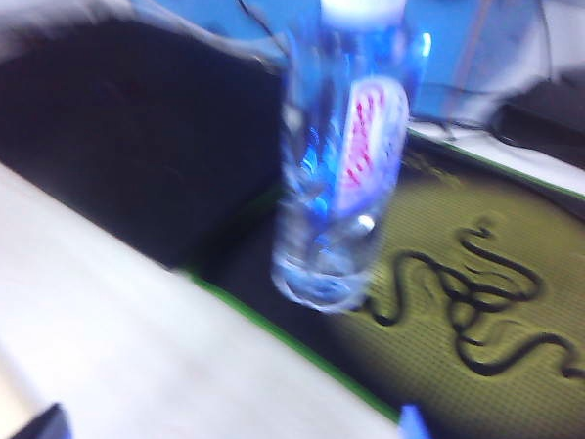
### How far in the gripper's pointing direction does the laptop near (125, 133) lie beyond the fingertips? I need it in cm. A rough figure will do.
approx. 29 cm

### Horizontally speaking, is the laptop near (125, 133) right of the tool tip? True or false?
false

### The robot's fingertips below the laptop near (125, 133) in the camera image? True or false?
true

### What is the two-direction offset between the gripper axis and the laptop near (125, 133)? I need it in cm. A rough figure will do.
left 12 cm; down 4 cm

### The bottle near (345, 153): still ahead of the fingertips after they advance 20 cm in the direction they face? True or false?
false

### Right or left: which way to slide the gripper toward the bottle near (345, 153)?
right

